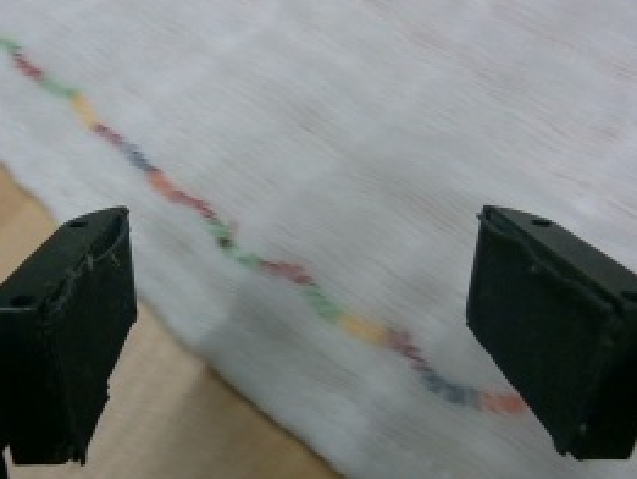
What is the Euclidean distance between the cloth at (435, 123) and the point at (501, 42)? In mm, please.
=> 32
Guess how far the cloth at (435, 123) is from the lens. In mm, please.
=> 142
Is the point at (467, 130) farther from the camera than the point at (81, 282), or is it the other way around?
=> point at (467, 130)
